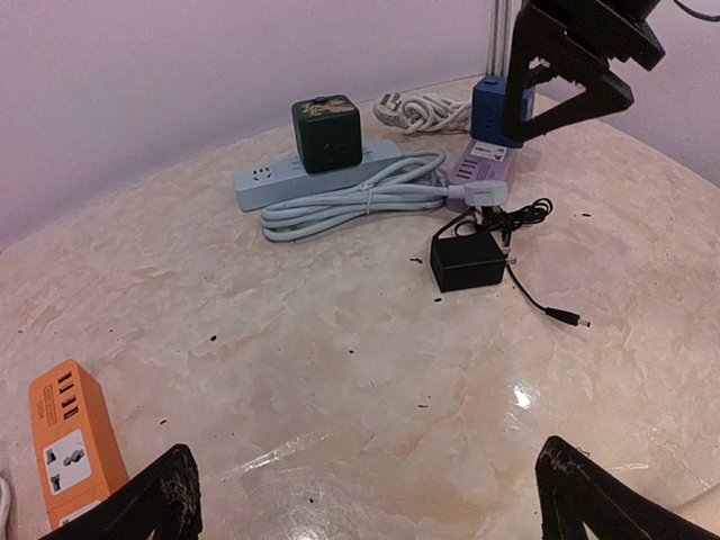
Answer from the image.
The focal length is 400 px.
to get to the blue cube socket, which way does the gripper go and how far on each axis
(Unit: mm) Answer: right 129 / up 90 / forward 339
